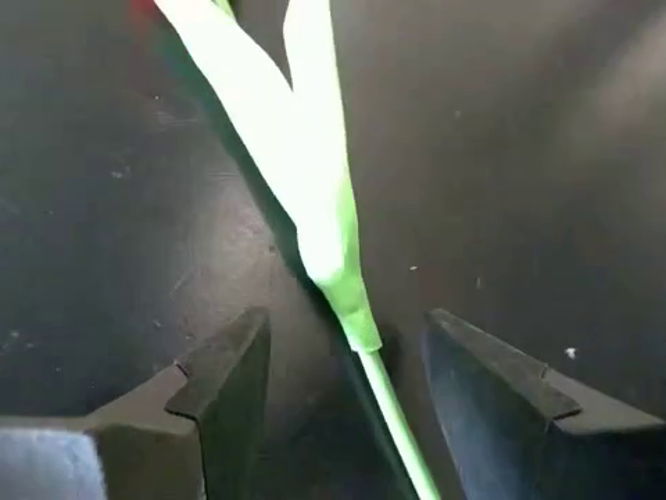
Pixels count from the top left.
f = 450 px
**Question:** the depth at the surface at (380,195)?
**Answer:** 0.119 m

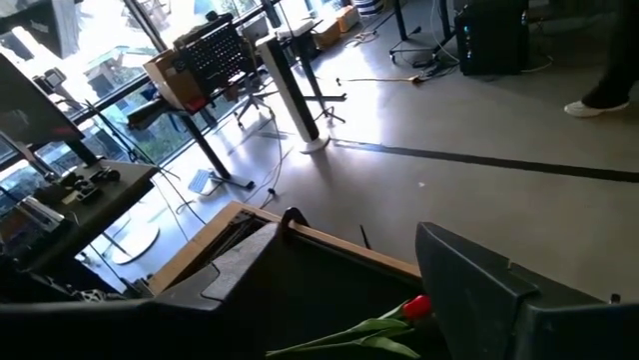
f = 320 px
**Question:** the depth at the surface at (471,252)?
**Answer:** 0.081 m

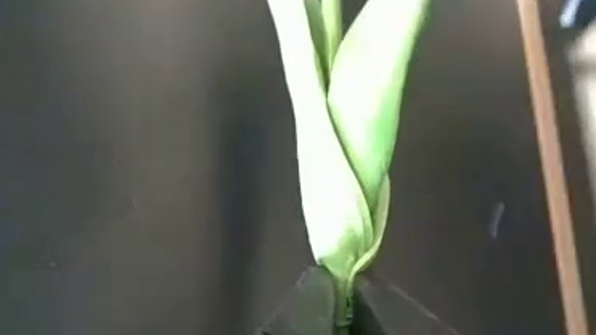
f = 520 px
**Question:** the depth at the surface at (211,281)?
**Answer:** 0.163 m

